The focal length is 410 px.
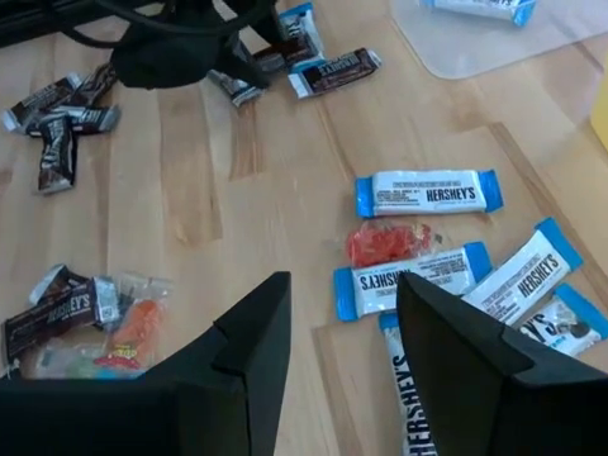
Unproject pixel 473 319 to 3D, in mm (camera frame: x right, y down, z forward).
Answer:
(33, 18, 78)

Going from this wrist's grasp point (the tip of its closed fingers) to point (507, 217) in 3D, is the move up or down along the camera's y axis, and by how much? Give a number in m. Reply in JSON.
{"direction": "up", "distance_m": 0.025}

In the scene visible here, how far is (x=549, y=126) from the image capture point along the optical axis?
0.946 feet

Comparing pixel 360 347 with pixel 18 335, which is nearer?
pixel 360 347

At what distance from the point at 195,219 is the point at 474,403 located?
26.0cm

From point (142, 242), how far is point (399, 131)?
20.7 cm

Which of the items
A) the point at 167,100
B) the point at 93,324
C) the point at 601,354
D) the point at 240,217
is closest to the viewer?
the point at 601,354

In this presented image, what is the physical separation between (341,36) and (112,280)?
0.284 metres

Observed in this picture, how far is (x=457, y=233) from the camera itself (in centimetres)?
26.0

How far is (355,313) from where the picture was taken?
241 millimetres

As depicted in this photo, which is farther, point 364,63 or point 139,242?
point 364,63

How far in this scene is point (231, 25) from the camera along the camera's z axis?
0.920 ft

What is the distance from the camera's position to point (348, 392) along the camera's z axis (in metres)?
0.226

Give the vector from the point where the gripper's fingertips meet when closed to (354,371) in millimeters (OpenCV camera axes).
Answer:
(14, 63, 122)

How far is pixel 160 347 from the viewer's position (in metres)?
0.257

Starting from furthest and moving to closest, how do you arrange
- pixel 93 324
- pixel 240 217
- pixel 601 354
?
pixel 240 217 > pixel 93 324 > pixel 601 354

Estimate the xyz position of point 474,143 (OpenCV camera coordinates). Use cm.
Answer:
(12.3, -6.1, 29.2)

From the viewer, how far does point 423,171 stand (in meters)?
0.288

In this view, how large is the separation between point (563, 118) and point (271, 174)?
0.707 feet

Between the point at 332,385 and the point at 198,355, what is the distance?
0.182m

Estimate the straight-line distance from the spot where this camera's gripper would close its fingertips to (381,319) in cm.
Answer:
13.7

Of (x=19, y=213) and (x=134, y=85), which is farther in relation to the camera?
(x=19, y=213)

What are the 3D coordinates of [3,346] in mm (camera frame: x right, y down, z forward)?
(-194, 77, 270)

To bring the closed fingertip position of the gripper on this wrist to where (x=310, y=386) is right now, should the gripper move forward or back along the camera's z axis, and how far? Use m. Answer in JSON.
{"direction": "forward", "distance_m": 0.122}

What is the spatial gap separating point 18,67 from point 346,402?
47.5 cm

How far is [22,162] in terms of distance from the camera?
0.367m

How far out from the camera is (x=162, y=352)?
0.838ft
